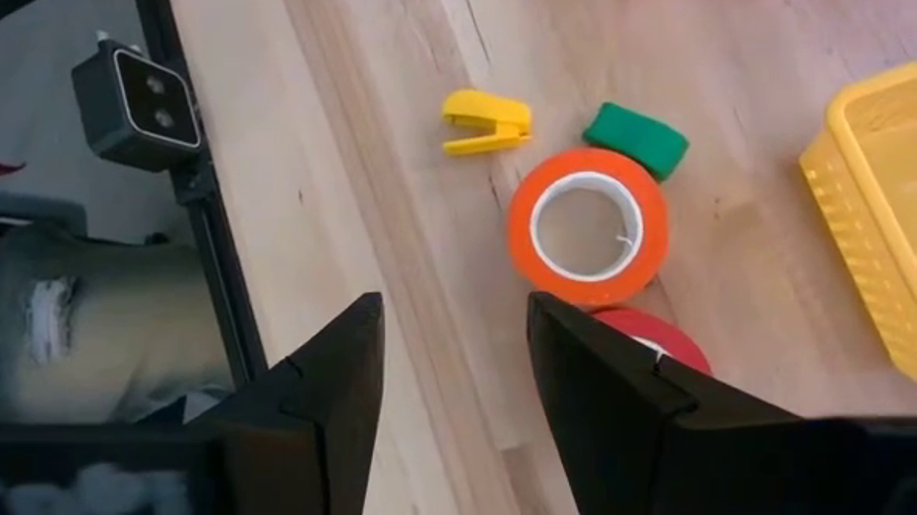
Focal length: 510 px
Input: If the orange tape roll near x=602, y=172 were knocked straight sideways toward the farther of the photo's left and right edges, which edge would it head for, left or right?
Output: Left
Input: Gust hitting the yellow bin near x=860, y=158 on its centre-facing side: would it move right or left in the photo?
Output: Right
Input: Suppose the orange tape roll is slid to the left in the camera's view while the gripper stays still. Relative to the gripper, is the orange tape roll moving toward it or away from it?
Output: Toward it
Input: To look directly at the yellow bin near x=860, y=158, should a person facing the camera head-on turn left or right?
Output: Left
